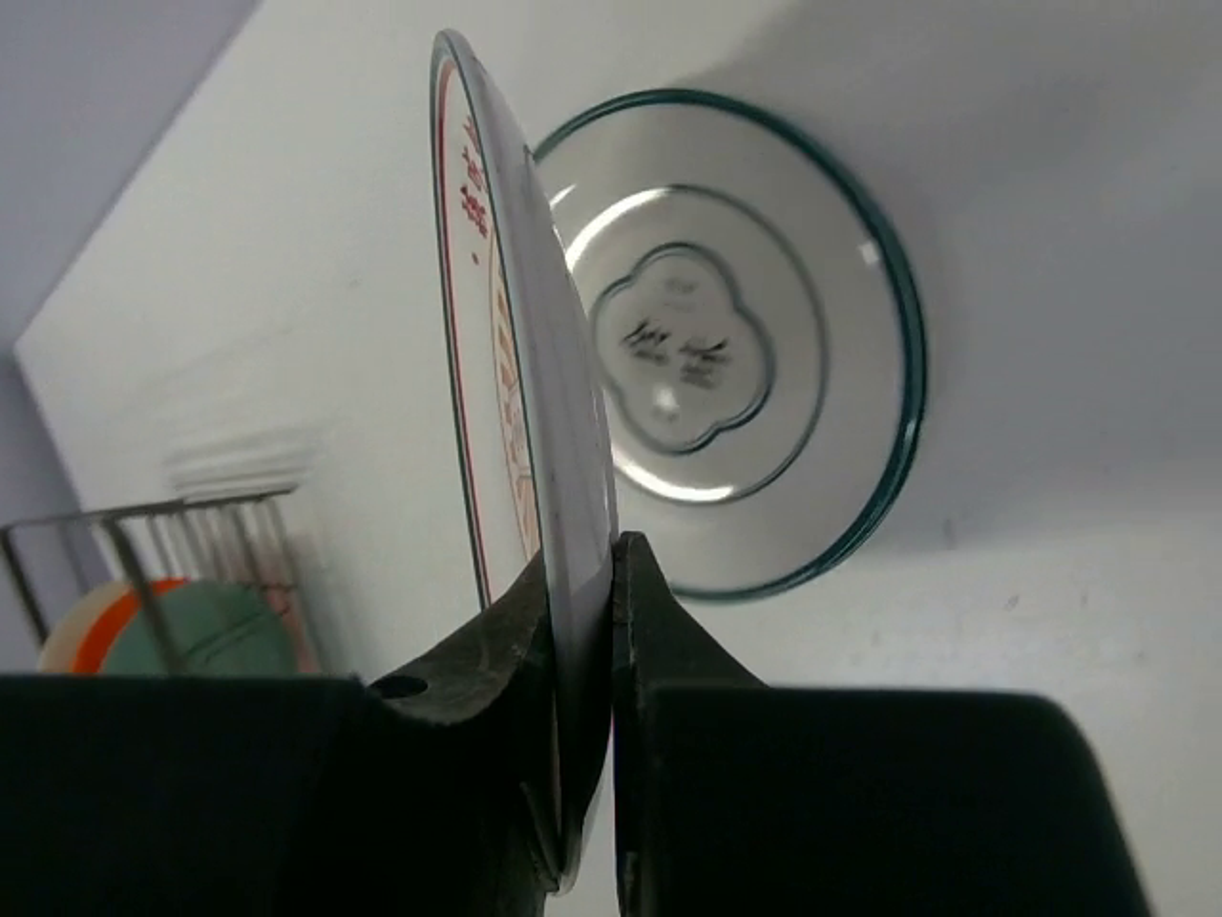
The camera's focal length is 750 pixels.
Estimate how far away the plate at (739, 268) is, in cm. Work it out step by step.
Physical size ~ 17.4 cm
Edge pixels: (694, 89), (809, 577)
Size in the image = sqrt((809 - 694)**2 + (577 - 89)**2) = 501 px
Depth = focal length * physical size / size in the image = 750 * 17.4 / 501 = 26.0 cm
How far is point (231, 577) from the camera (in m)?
0.586
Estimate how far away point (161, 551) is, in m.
0.659
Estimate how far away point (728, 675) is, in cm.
7.9
